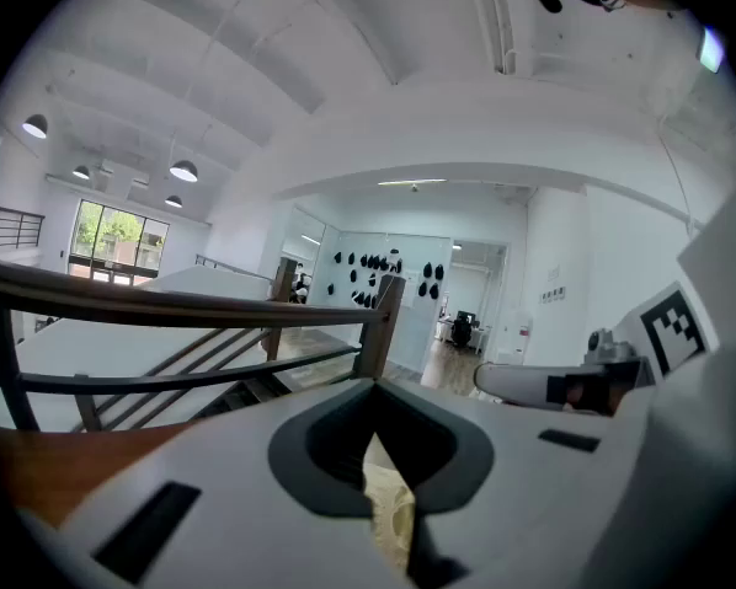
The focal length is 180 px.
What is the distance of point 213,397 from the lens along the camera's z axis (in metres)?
1.423

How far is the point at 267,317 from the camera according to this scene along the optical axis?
1.639 feet

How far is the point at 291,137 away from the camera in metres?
2.297

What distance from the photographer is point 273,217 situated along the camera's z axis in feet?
8.739

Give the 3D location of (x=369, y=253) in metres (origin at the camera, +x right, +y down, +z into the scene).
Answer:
(0.035, -0.809, 3.620)

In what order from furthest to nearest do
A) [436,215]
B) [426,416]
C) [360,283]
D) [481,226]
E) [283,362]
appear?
1. [360,283]
2. [436,215]
3. [481,226]
4. [283,362]
5. [426,416]

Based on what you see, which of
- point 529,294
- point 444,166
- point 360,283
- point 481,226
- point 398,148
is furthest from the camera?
point 360,283

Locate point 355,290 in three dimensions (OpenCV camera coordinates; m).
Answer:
(-0.259, -0.074, 3.689)

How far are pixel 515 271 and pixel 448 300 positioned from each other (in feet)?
10.363

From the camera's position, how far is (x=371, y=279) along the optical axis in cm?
353.5

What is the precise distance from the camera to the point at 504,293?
7.795 ft

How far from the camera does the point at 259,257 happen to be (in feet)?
8.594

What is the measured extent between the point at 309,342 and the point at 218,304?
297.5 centimetres

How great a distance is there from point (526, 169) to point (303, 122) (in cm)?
315.9

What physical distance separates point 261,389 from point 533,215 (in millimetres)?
4062

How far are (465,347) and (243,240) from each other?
621.7 centimetres

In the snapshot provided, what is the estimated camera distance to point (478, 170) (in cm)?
105.3

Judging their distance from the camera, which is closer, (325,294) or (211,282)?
(211,282)

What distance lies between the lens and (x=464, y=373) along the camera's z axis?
3.170 meters

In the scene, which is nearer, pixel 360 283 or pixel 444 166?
pixel 444 166

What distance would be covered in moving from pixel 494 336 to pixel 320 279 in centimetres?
336.7

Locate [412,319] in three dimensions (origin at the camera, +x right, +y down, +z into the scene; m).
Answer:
(0.755, 0.417, 3.053)

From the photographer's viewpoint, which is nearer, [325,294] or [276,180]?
[276,180]
